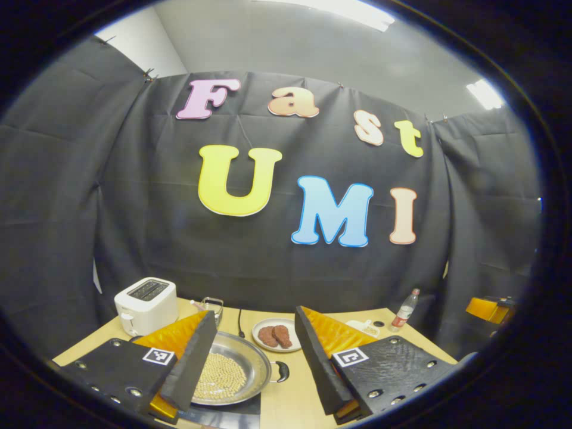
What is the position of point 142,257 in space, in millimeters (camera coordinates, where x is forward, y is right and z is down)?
(677, -654, 224)

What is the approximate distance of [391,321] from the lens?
0.680 meters

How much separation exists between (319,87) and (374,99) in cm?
38.3

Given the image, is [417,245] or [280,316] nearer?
[280,316]

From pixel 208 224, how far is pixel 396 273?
3.302 ft

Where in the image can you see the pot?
(233, 372)

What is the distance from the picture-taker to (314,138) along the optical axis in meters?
0.825

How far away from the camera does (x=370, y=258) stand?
85.5cm

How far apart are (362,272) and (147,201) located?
1.090 metres

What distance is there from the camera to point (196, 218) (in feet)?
2.395

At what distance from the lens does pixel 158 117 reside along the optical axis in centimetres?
70.6

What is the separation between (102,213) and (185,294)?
0.649 m

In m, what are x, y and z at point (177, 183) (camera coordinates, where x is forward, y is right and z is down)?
(0.719, -0.466, -0.157)

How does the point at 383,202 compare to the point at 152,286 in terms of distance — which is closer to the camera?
the point at 152,286

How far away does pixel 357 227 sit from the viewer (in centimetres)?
84.1

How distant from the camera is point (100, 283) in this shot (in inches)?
23.61

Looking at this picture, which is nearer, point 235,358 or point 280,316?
point 235,358

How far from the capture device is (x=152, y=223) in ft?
2.277
